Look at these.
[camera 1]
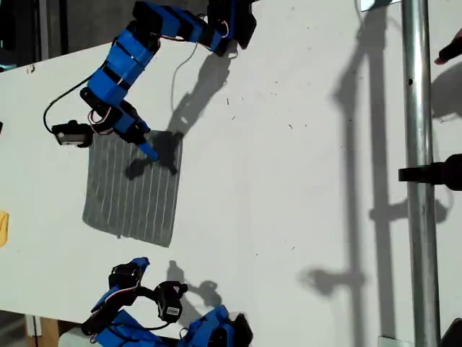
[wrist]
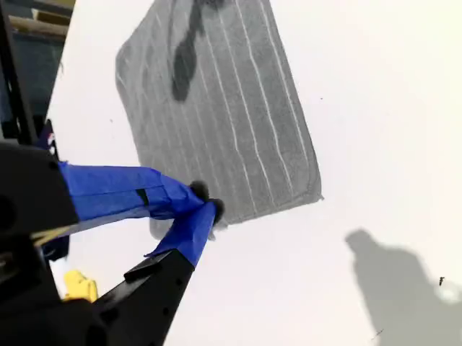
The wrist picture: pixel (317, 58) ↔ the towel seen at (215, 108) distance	13 cm
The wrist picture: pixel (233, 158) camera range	34 cm
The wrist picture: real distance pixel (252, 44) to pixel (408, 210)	20 cm
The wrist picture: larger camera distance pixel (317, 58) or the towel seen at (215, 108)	the towel seen at (215, 108)
